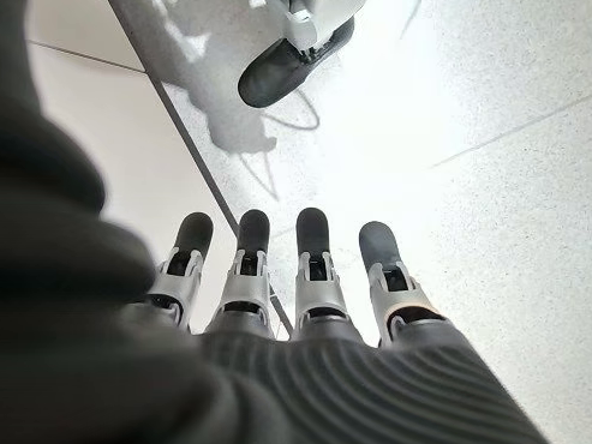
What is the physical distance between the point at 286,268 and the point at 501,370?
384mm

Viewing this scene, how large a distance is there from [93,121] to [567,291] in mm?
677

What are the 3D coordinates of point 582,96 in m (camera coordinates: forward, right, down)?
(0.524, 0.381, -0.167)

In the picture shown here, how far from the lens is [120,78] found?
378 millimetres

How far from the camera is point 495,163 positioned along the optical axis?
1.794 feet

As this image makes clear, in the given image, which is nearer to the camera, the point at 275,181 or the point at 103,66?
the point at 103,66

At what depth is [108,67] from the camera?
36.3 cm

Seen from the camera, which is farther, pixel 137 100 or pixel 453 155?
pixel 453 155

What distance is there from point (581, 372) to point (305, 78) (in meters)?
0.63

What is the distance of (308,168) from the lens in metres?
0.55

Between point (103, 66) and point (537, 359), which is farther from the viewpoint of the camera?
point (537, 359)

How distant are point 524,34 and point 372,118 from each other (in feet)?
0.70

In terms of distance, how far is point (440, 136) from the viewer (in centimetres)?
53.6

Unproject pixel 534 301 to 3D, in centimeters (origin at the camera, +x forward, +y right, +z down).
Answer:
(58.8, 36.3, 12.3)

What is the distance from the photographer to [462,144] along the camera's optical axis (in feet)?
1.77

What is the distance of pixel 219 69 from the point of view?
20.46 inches

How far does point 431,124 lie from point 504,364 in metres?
0.40

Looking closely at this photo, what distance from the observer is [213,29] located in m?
0.51

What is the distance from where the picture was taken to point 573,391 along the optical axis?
61.2 centimetres

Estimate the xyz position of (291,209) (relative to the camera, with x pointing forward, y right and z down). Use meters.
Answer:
(0.564, -0.008, -0.021)

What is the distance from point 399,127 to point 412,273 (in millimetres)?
223
